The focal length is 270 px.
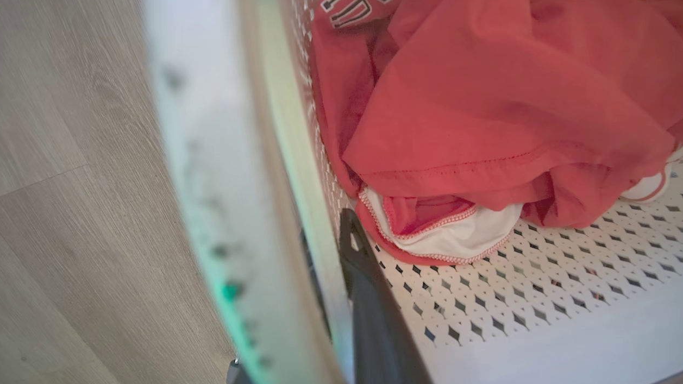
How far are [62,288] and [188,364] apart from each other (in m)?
0.243

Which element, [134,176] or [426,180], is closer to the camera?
[426,180]

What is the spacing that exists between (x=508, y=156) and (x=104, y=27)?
0.434 meters

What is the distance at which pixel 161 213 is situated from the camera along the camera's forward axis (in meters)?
0.373

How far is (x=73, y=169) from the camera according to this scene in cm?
34.0

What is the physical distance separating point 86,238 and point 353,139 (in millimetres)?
455

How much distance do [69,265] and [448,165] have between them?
544 millimetres

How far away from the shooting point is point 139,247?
0.389 m

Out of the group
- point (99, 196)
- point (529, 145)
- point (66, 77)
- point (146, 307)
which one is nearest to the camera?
point (529, 145)

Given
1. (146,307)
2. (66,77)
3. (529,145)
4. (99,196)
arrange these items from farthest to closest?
(146,307) → (99,196) → (66,77) → (529,145)

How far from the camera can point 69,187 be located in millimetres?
347

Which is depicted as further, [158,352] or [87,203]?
[158,352]

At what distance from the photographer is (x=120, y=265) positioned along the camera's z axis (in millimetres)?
395

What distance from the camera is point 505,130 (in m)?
0.137

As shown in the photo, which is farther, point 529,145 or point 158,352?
point 158,352

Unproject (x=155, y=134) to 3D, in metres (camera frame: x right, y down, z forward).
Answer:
(-0.242, -0.074, 0.337)

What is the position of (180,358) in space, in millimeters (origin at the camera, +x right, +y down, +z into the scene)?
(-291, 300, 475)

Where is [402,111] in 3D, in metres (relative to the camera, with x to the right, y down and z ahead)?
(0.030, -0.040, 0.130)

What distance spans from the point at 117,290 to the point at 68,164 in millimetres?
207

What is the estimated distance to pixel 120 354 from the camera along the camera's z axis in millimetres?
459

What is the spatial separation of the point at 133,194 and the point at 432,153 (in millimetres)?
402

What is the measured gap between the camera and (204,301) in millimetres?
435

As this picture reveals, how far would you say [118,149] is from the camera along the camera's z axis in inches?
13.32
